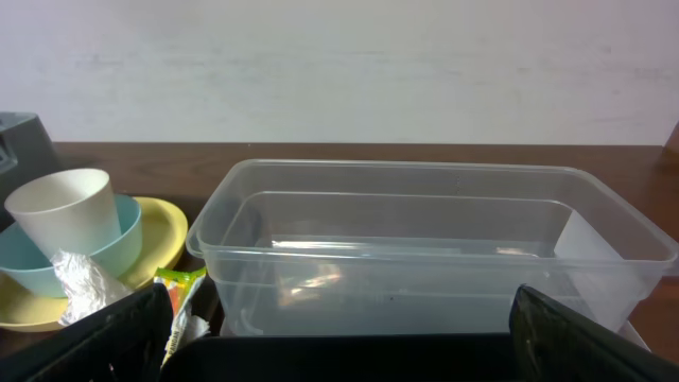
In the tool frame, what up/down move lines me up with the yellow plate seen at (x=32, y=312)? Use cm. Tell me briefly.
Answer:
Go 14.4cm down.
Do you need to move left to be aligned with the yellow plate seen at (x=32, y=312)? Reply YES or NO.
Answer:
YES.
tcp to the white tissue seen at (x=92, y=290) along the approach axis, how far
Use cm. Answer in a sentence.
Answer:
Measured along the approach axis, the fingertips are short of the white tissue seen at (x=92, y=290) by 12.1cm.
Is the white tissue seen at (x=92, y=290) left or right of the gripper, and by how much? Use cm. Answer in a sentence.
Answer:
With respect to the gripper tips, the lateral displacement of the white tissue seen at (x=92, y=290) is 17.7cm left.
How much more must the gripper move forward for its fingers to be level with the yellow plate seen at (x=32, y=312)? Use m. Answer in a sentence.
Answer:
To be level with the yellow plate seen at (x=32, y=312), the gripper must still advance 0.147m.
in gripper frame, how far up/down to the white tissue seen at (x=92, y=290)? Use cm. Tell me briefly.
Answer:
Go 9.8cm down.
